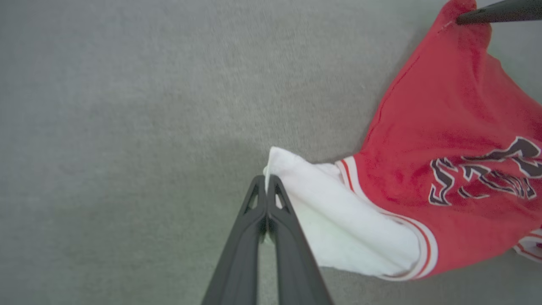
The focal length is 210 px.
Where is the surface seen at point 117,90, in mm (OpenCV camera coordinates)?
(-131, -49, 175)

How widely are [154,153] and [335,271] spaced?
0.572ft

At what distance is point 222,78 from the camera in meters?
0.191

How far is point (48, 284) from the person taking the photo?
0.133m

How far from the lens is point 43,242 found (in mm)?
139

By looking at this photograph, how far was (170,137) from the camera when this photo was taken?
0.554 ft

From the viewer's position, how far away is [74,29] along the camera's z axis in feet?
0.621

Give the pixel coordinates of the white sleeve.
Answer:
(338,224)

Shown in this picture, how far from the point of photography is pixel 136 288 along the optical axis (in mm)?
142

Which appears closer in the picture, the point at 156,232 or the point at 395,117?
the point at 156,232

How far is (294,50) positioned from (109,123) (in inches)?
7.18

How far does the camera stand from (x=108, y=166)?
0.157 m

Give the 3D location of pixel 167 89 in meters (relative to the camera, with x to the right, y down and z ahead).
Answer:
(-0.090, -0.051, 0.180)

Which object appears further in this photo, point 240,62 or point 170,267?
point 240,62

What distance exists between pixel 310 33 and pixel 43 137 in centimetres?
26.3

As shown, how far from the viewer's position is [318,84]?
203 mm

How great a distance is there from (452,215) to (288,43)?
0.218m

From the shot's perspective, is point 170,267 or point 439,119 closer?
point 170,267
